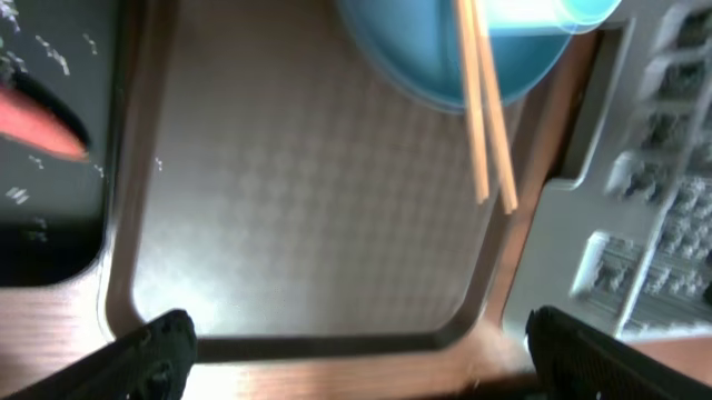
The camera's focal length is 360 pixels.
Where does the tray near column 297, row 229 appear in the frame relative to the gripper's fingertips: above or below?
In the frame, the tray near column 297, row 229 is above the gripper's fingertips.
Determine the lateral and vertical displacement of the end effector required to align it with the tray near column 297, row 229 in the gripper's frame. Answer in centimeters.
To center the tray near column 297, row 229 on the tool axis, the gripper moves 4.2 cm to the left and 5.5 cm down.
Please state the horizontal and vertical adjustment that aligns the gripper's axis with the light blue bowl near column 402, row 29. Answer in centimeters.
To center the light blue bowl near column 402, row 29 on the tool axis, the gripper moves 3.0 cm to the right and 6.9 cm up.
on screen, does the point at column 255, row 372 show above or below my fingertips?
The point at column 255, row 372 appears below the fingertips in the image.
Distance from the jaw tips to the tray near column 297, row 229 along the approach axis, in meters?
Approx. 0.144 m.
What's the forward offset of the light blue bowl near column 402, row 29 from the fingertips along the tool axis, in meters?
Still 0.201 m.
